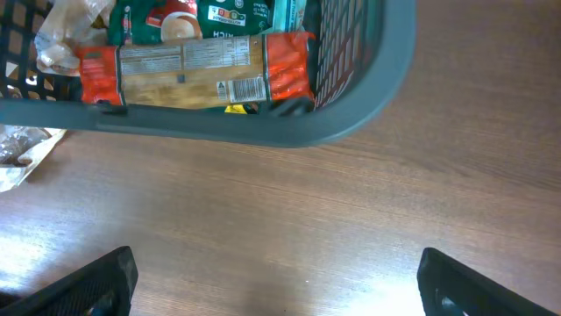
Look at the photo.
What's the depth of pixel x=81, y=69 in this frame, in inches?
13.5 in.
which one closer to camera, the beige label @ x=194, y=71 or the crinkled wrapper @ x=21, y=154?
The beige label.
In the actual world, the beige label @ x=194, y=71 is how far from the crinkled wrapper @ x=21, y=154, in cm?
32.0 cm.
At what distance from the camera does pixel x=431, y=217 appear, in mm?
412 mm.
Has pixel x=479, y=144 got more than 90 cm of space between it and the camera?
No.
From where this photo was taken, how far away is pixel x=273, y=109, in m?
0.370 m.
